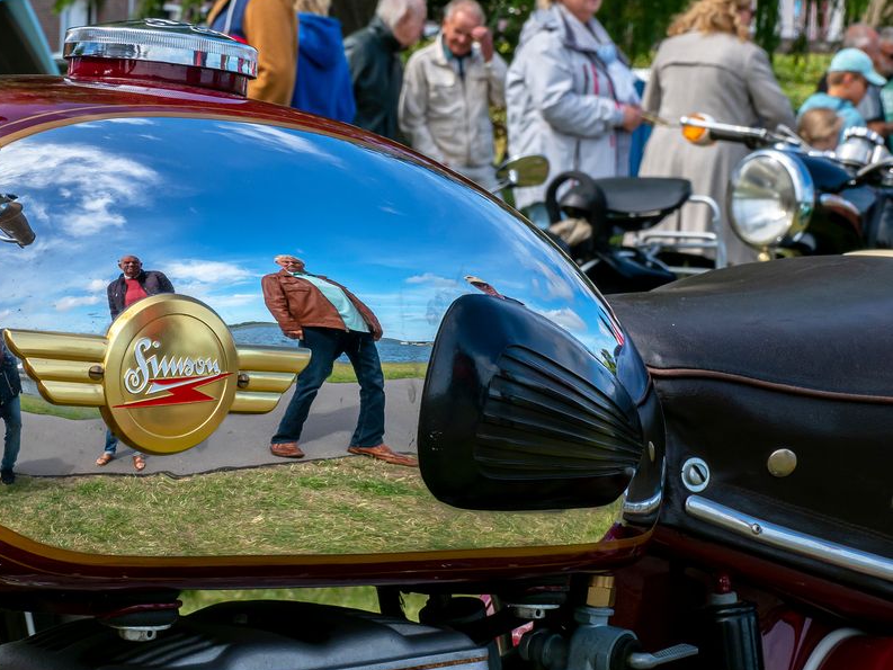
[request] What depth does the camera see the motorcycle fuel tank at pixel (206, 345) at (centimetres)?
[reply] around 145 cm
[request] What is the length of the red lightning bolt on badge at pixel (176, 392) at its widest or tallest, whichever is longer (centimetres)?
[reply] around 7 cm
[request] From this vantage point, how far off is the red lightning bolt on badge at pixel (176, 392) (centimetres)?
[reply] around 144 cm
